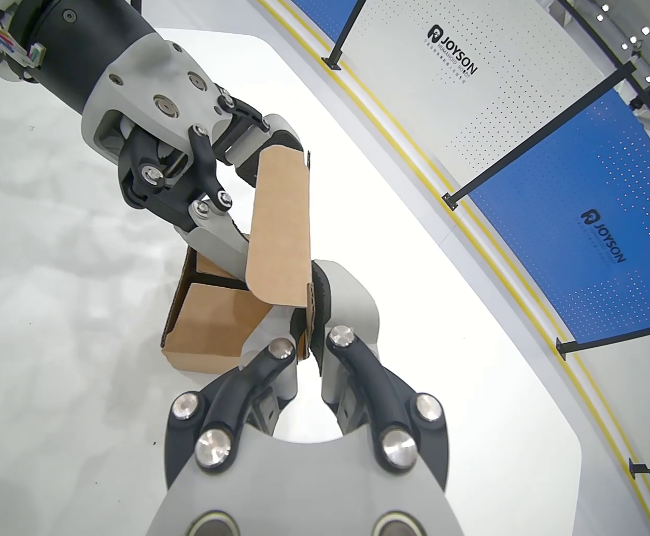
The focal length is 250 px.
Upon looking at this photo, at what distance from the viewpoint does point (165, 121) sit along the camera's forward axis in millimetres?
109

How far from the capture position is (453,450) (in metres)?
0.29

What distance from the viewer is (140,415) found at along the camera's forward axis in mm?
171

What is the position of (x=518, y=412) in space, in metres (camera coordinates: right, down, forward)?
(0.302, 0.227, 0.382)

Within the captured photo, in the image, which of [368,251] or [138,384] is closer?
[138,384]

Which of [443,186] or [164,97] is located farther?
[443,186]

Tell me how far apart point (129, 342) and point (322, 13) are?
2.88m

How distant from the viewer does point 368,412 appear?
2.63 inches

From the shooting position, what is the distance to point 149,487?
0.519ft

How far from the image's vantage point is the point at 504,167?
161.3cm

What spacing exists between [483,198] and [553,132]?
0.53m

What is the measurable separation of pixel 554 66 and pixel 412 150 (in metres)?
0.95

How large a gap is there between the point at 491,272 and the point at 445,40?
5.504ft

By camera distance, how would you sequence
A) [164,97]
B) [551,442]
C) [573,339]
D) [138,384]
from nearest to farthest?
[164,97] < [138,384] < [551,442] < [573,339]

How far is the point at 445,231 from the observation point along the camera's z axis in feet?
5.75

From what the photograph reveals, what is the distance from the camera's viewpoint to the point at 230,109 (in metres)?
0.15

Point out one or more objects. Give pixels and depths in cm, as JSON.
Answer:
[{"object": "carton", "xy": [216, 324], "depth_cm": 13.0}]

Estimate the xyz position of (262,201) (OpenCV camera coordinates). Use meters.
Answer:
(-0.027, -0.026, 0.104)
